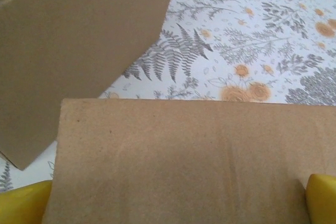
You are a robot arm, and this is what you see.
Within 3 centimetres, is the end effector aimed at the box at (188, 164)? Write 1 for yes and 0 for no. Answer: 1
